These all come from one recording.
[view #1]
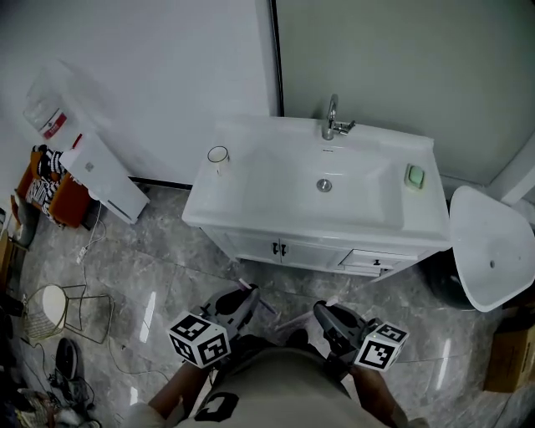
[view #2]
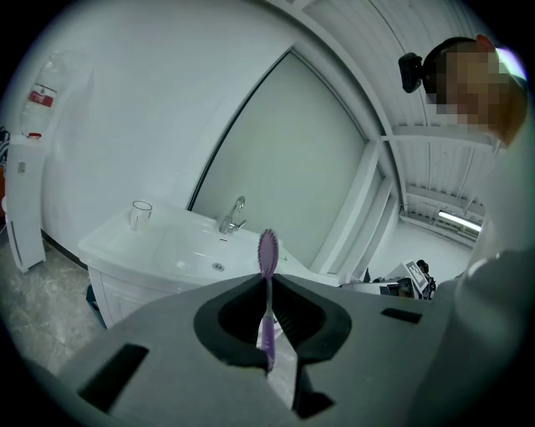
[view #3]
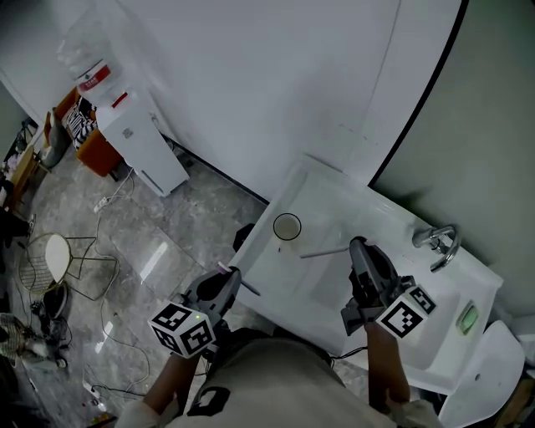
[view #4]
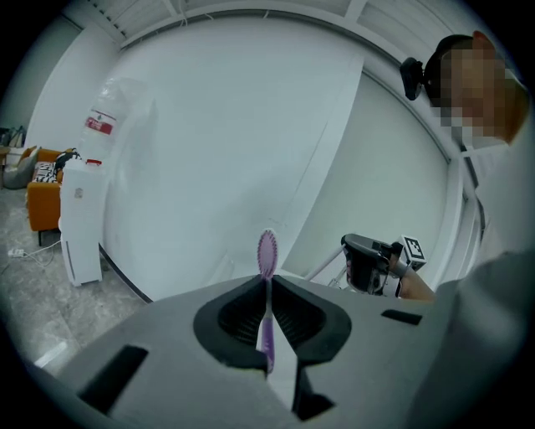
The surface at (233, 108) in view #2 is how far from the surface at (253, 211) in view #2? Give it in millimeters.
734 mm.
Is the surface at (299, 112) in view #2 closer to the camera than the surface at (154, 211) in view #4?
No.
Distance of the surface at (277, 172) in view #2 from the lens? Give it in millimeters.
1001 mm.
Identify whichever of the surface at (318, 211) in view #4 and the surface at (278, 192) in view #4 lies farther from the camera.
The surface at (318, 211) in view #4.
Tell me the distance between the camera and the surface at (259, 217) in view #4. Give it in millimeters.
538 mm.
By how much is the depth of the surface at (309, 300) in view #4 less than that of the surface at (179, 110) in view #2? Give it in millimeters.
420 mm.
